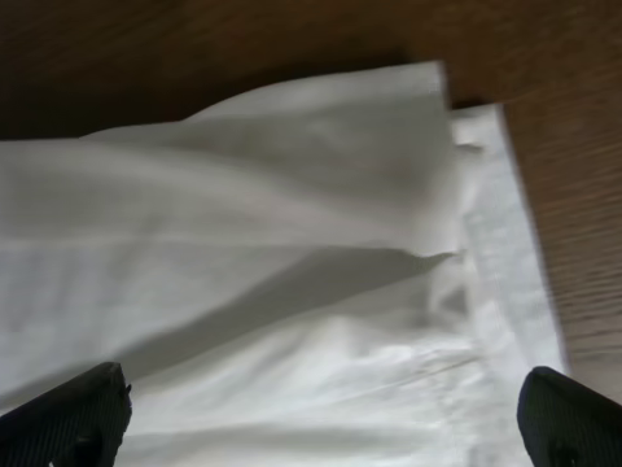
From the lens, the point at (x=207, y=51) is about 16.6 cm away.
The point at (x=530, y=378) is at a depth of 9.1 cm.
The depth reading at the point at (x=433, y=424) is 16.1 cm.
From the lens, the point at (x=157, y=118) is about 17.5 cm away.
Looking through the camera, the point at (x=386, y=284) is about 15.9 cm away.
